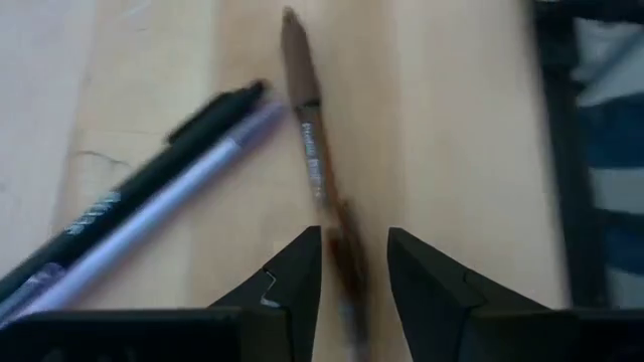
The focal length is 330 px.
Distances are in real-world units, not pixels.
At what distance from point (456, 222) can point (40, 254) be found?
0.147 meters

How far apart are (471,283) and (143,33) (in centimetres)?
14.9

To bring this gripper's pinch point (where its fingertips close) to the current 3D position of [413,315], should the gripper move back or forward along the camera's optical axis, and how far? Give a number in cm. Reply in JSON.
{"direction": "back", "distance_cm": 2.8}

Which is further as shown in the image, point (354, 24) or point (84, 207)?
point (354, 24)

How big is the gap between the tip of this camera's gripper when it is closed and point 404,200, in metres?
0.032

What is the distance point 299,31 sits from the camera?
0.445ft

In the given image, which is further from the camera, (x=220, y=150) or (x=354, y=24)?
(x=354, y=24)

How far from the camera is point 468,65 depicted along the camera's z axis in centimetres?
14.6

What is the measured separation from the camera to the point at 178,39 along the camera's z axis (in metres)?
0.134

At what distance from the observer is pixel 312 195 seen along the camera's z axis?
12.6cm

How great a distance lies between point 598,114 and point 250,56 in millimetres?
156

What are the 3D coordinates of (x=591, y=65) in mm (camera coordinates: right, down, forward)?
(123, -55, 149)

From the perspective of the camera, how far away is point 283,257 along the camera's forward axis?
0.263ft

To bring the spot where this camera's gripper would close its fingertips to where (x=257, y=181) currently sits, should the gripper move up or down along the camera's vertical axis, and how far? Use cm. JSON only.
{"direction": "up", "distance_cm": 2.0}

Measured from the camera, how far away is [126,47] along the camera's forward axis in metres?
0.131

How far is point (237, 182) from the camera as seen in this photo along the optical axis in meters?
0.124

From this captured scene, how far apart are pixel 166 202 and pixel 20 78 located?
0.077m

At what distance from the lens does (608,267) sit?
0.433 ft

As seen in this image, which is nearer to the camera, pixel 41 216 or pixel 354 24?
pixel 41 216

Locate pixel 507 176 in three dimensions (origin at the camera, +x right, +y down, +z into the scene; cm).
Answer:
(7.7, -0.3, 13.6)

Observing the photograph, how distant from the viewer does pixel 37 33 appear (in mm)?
128

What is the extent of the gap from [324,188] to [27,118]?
4.50 inches

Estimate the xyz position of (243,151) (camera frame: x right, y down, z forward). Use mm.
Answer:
(-32, -13, 126)

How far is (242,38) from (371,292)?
0.115 m

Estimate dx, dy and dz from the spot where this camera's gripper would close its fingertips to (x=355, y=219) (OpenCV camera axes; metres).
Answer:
(0.002, -0.005, 0.016)
